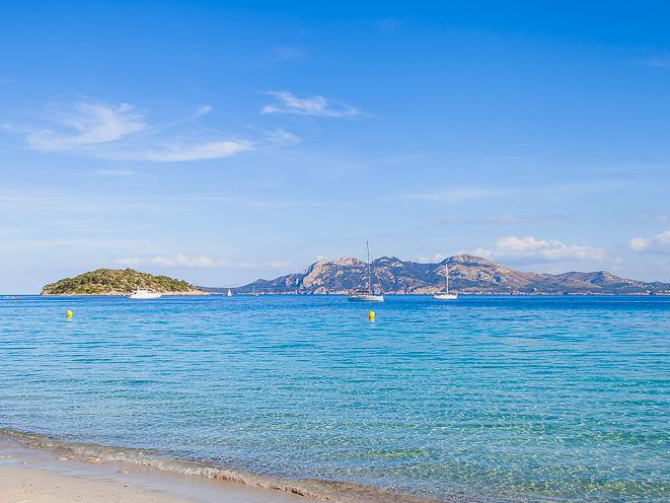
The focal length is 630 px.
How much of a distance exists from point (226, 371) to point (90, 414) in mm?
8975

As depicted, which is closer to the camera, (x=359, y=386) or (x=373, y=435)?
(x=373, y=435)

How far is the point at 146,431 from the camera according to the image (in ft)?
47.0

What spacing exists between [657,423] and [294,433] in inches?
347

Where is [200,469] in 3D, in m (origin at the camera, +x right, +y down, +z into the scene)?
(-2.48, 4.00, 11.26)

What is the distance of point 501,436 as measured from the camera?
46.3ft

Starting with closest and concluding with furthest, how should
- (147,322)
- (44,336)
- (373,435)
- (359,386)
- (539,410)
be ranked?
1. (373,435)
2. (539,410)
3. (359,386)
4. (44,336)
5. (147,322)

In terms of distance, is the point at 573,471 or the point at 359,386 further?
the point at 359,386

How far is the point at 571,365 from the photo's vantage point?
27677 mm

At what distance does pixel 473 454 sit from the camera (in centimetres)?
1253

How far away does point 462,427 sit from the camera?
49.1 ft

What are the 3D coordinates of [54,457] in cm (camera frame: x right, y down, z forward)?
(-558, 411, 1198)

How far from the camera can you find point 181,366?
26673 millimetres

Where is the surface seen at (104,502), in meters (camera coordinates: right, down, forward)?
(-3.42, 3.73, 8.99)

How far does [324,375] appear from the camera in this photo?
79.1 feet

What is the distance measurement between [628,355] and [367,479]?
25207mm

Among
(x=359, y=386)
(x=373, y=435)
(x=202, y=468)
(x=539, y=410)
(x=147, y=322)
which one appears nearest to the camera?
(x=202, y=468)

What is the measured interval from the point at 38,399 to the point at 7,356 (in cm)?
1440

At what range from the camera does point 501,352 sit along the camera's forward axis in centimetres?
3343

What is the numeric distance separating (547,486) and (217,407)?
9.51 m

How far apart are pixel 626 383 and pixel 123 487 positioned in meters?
18.3

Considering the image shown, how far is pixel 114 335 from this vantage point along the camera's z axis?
47.7m

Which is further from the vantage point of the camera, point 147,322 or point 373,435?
point 147,322
